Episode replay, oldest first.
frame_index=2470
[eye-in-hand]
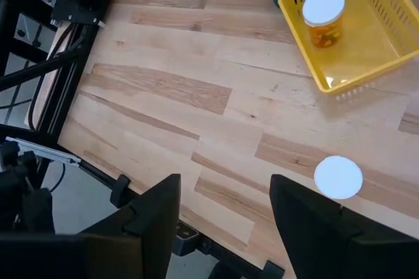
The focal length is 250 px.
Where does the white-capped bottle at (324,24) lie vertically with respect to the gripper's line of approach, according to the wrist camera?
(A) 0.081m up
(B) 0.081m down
A
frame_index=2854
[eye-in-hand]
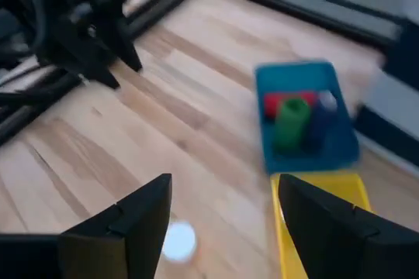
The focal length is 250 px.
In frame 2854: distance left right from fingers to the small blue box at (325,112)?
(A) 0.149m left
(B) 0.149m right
B
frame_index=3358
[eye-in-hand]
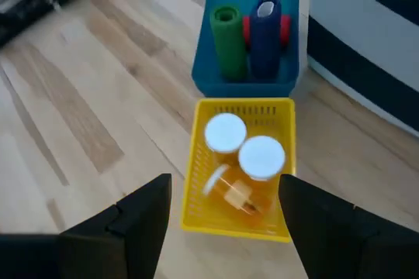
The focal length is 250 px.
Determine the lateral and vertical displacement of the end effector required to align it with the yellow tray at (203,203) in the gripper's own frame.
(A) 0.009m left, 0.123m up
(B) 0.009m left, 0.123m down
B
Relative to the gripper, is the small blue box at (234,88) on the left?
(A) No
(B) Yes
A
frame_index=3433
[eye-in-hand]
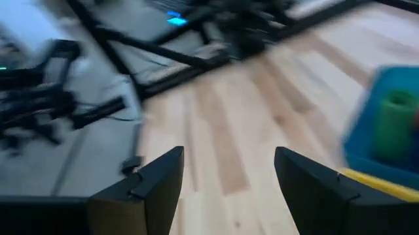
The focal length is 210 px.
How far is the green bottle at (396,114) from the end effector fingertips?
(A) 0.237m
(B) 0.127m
A
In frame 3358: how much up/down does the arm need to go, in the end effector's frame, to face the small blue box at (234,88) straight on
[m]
0.008m up
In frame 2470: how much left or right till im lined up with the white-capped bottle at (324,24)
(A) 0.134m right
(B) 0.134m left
A
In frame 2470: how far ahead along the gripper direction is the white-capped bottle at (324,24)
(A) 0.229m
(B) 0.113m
A
